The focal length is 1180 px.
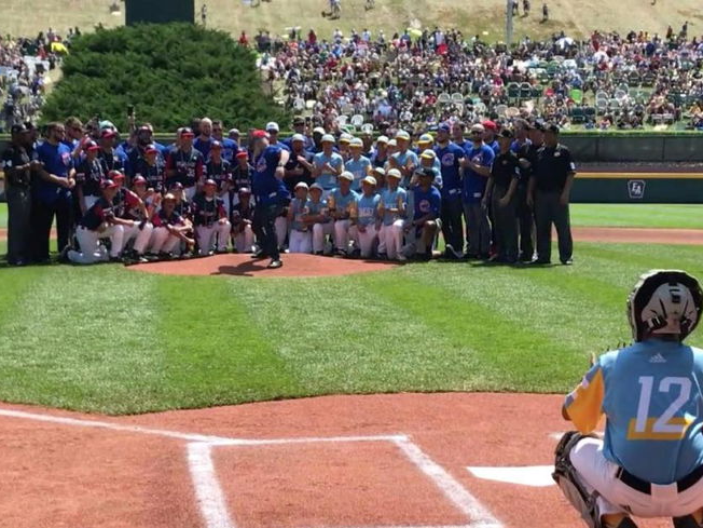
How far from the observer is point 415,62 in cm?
5543

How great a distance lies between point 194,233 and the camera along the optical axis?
59.0 feet

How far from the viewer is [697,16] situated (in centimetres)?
7815

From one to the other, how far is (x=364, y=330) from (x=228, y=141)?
7.23 m

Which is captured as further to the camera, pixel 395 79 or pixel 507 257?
pixel 395 79

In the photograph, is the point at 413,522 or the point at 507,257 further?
the point at 507,257

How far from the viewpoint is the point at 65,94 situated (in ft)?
124

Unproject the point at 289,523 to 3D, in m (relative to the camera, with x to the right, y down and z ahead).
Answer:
(-0.33, 1.36, 6.21)

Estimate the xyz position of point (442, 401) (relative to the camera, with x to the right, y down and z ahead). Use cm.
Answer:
(72, 108, 936)

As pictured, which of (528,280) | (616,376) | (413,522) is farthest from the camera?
(528,280)

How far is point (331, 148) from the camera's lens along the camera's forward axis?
1836 cm

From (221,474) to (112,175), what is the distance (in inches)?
414

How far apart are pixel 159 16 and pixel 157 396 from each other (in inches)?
1296

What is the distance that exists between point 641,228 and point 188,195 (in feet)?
37.9

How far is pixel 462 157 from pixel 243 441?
1030 cm

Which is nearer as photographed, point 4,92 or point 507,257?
point 507,257

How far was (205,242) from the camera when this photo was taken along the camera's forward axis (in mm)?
18095

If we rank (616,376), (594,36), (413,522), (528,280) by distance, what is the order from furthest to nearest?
(594,36), (528,280), (413,522), (616,376)

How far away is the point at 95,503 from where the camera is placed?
6.62m

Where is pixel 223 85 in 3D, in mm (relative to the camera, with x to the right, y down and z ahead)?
(-4218, -5873, 39036)

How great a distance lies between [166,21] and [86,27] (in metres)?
32.4

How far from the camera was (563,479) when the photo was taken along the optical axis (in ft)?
16.7

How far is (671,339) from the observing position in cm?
491
